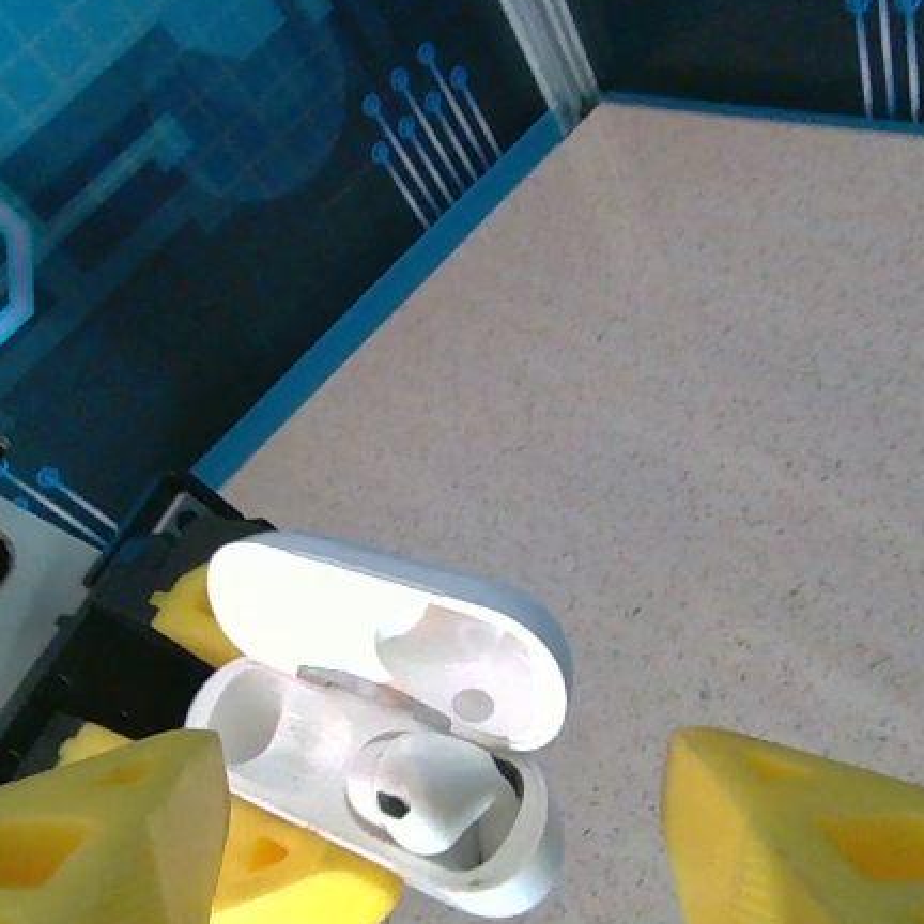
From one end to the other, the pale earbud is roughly 0.9 inches.
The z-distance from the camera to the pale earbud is 4.4 inches.
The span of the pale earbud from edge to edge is 0.6 inches.
